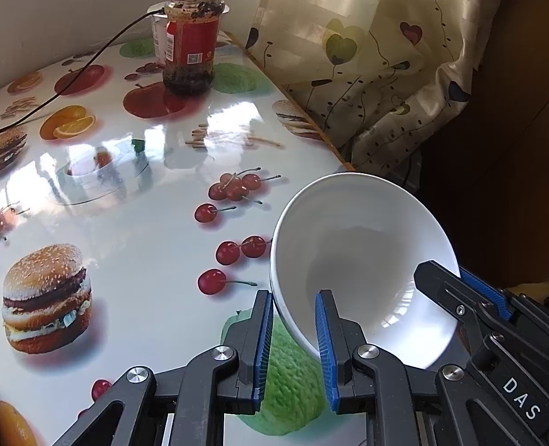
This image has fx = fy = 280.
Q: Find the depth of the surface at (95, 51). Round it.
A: 13 in
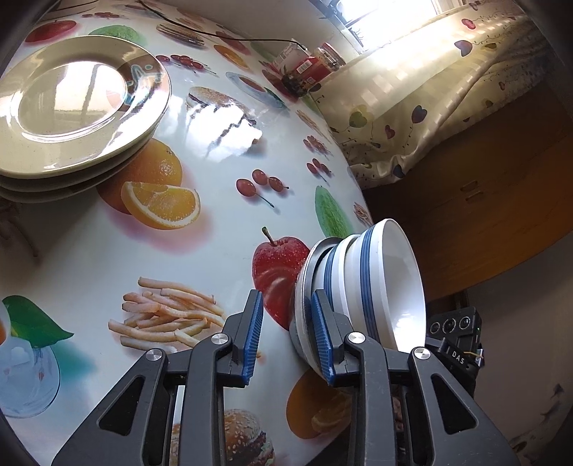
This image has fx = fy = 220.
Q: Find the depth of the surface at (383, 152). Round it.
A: 25 in
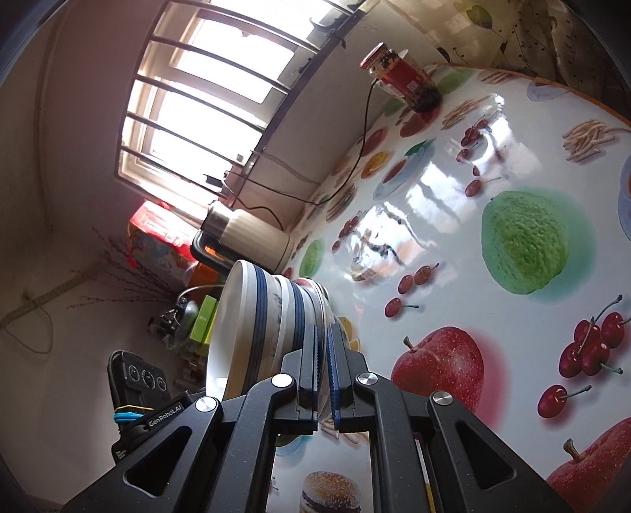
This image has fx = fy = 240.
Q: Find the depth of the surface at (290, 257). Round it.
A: 24 in
